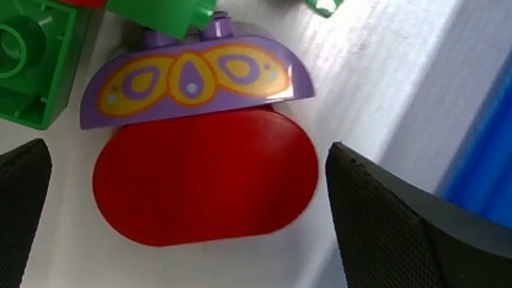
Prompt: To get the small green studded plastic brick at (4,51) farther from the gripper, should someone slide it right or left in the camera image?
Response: Left

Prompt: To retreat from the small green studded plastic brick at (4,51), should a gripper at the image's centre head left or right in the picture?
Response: Right

